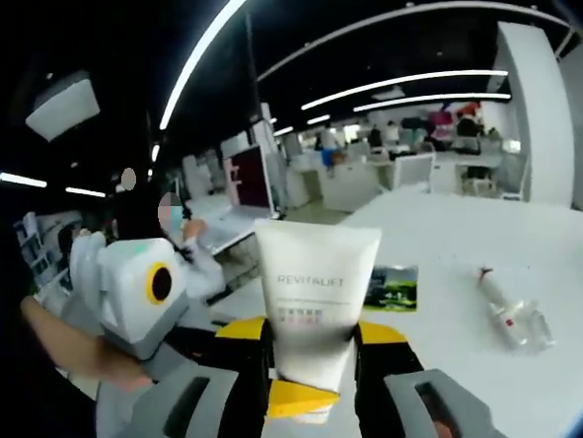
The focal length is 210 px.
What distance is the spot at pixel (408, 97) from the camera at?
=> 397.7 cm
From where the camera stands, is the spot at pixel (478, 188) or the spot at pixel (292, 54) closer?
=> the spot at pixel (478, 188)
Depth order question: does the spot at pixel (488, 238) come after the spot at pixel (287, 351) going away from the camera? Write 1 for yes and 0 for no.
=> 1
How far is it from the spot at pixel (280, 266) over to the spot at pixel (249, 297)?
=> 47.7 cm
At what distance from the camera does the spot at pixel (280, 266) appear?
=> 9.8 cm
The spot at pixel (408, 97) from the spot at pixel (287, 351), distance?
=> 576.4 cm
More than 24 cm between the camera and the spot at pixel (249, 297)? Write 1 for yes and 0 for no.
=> 1
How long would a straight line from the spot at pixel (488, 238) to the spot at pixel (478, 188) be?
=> 166.5 cm
